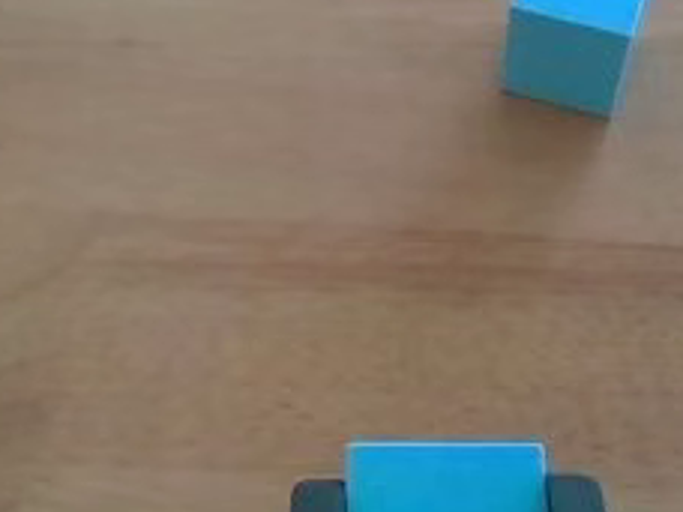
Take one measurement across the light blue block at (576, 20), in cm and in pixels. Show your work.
True size ≈ 2.9 cm
Edge pixels: (514, 4), (636, 36)
Size in pixels = √((636 - 514)² + (36 - 4)²) = 126 px
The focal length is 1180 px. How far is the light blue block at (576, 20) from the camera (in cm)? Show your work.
Depth = focal length × true size / size in pixels = 1180 × 2.9 / 126 = 27.2 cm
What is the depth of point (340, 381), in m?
0.252
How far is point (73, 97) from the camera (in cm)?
30.1
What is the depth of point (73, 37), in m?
0.314
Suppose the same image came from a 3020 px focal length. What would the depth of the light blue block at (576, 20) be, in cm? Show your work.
Depth = focal length × true size / size in pixels = 3020 × 2.9 / 126 = 69.5 cm
